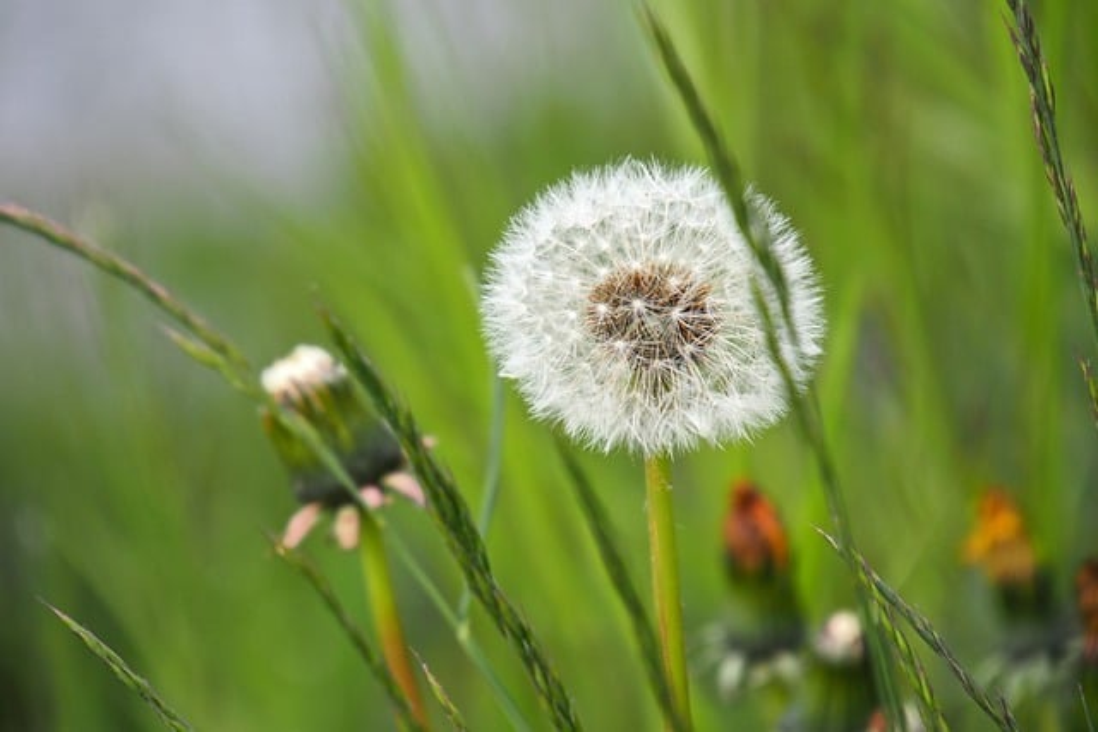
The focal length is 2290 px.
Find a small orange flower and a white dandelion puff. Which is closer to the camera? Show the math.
Small orange flower: at (1001, 540), depth ≈ 36.2 cm
White dandelion puff: at (647, 311), depth ≈ 28.6 cm
Depths: 28.6 < 36.2
Closer: white dandelion puff
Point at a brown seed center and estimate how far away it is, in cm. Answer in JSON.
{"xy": [652, 316], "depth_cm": 28.6}
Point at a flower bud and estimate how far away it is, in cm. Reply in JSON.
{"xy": [340, 436], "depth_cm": 31.9}
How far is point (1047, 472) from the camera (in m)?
0.386
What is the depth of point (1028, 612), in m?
0.365
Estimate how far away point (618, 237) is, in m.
0.297
